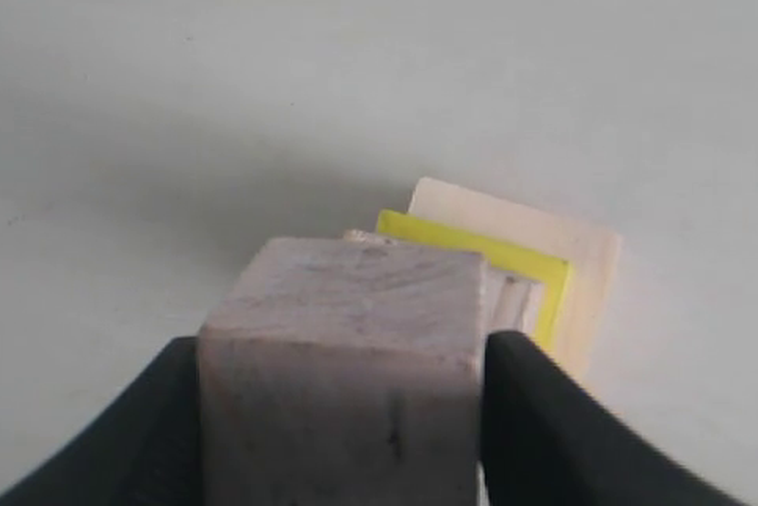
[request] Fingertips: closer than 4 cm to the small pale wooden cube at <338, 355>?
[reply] Yes.
